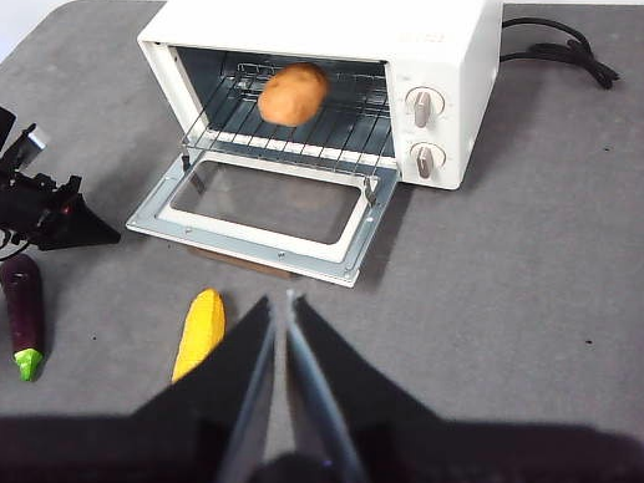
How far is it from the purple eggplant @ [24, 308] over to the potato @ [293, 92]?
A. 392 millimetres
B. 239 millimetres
A
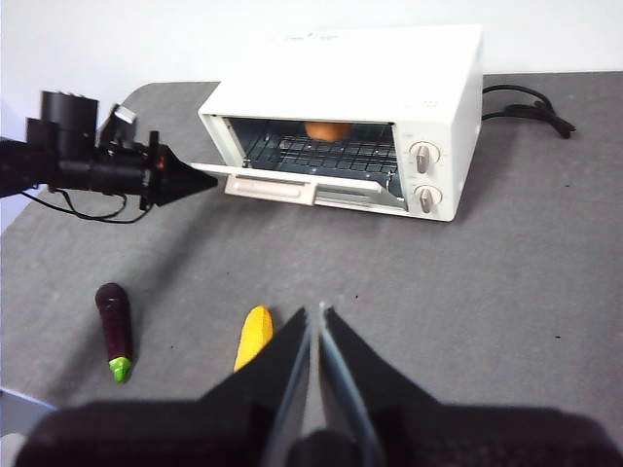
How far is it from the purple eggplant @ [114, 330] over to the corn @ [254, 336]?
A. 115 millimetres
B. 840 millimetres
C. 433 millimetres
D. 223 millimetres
D
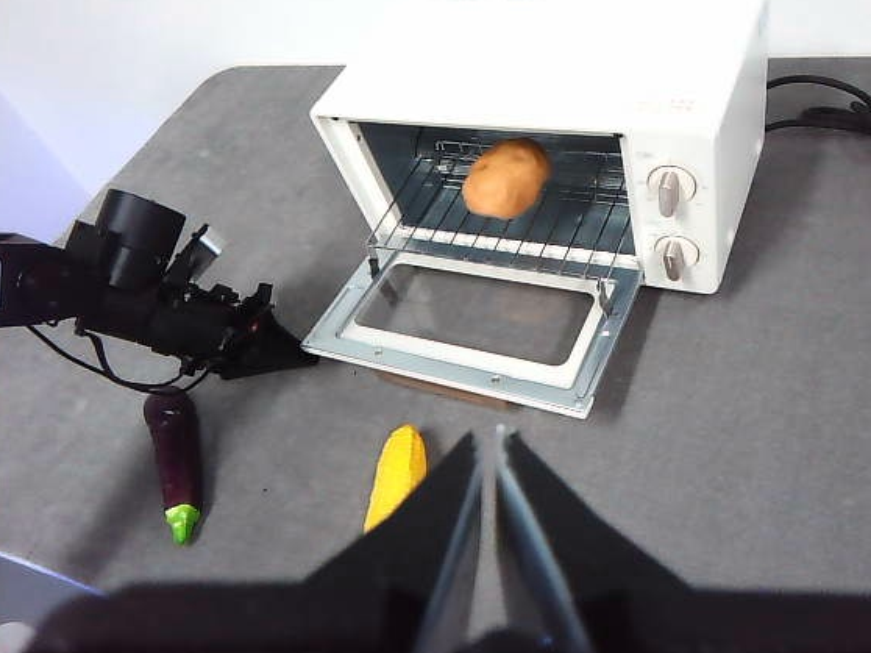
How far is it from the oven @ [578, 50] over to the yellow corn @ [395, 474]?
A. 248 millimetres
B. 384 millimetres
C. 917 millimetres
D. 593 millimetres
B
